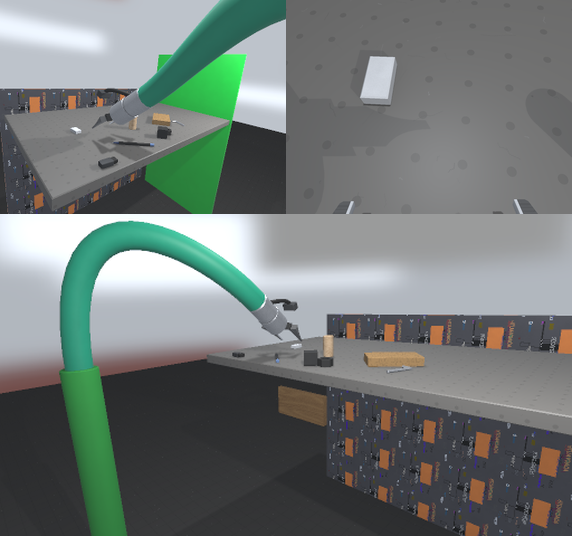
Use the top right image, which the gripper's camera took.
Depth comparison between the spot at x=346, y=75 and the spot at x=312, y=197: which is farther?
The spot at x=346, y=75
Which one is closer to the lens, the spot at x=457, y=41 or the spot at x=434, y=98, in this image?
The spot at x=434, y=98
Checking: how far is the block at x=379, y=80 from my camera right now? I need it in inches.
About 6.2 in
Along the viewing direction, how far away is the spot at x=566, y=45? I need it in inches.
About 7.3 in
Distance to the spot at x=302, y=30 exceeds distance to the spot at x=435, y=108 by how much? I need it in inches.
About 1.6 in
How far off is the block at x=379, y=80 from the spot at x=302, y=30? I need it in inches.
About 4.5 in
